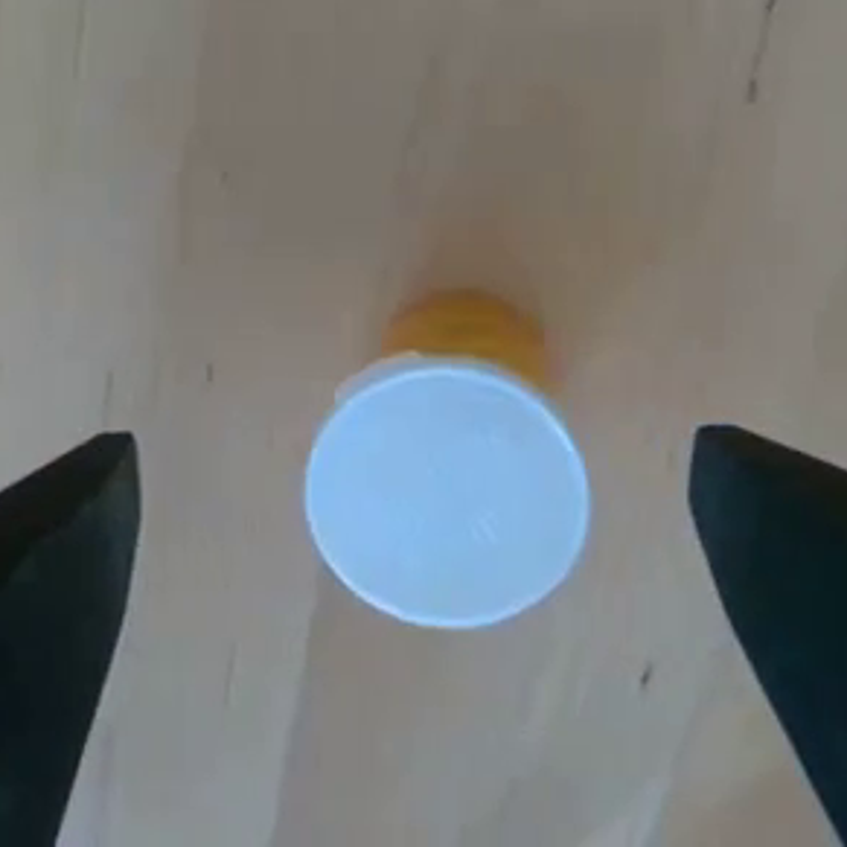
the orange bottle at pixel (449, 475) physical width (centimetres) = 4
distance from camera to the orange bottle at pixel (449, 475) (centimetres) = 15
